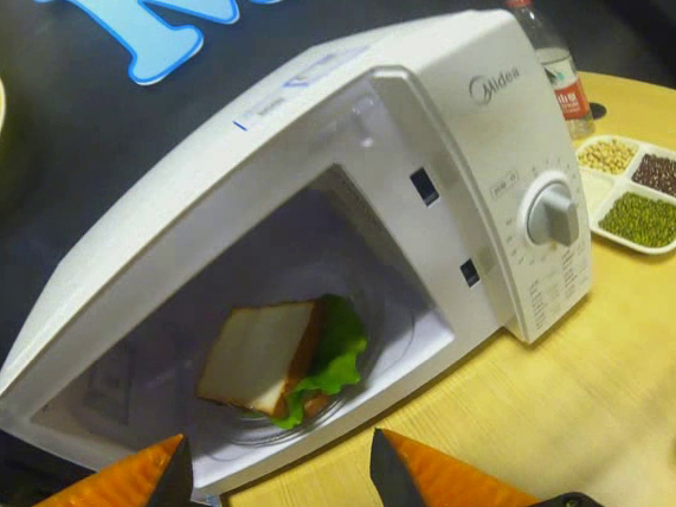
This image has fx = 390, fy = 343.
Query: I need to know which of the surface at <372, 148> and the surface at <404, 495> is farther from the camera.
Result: surface at <372, 148>
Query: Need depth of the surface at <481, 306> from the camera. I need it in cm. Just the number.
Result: 24.7
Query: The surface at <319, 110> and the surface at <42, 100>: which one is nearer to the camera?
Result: surface at <319, 110>
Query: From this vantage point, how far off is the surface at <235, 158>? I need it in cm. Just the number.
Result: 15.3
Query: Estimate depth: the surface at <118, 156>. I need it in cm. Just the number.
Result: 40.2
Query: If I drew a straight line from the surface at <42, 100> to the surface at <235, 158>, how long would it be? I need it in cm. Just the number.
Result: 40.4
